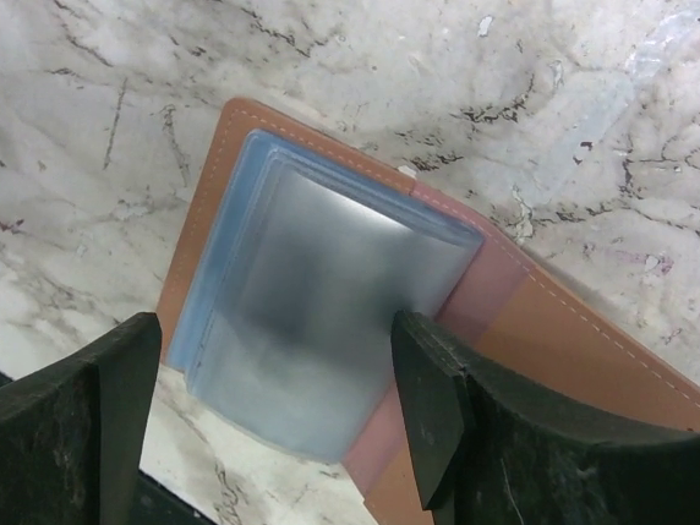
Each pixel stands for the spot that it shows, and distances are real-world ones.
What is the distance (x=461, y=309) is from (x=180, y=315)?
95 millimetres

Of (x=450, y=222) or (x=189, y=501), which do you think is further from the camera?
(x=189, y=501)

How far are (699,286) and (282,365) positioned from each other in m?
0.12

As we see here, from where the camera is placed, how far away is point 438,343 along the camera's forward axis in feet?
0.39

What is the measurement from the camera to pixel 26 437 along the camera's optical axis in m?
0.07

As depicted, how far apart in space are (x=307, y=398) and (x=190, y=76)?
0.352ft

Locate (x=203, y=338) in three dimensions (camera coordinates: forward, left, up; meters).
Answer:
(0.174, 0.049, -0.025)

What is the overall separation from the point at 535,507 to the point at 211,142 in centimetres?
13.1

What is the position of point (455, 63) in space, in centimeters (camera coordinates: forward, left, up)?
(13.9, -2.7, 5.2)

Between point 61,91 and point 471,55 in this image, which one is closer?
point 471,55

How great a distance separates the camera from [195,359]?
0.585 feet

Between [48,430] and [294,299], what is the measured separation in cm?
8.7

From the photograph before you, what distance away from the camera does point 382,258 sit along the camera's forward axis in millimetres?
147

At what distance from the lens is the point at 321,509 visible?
212 millimetres

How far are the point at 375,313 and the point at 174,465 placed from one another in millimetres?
130

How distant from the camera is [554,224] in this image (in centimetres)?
15.0

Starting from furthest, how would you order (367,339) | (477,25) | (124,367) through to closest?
(367,339)
(477,25)
(124,367)

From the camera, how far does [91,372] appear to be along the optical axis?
95mm

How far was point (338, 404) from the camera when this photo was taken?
0.571 ft

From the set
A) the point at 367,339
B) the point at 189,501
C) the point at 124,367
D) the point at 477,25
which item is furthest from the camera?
the point at 189,501

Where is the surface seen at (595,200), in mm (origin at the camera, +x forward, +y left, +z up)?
(145, -64, 16)

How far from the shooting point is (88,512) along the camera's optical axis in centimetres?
9.3

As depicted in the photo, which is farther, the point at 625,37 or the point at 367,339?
the point at 367,339
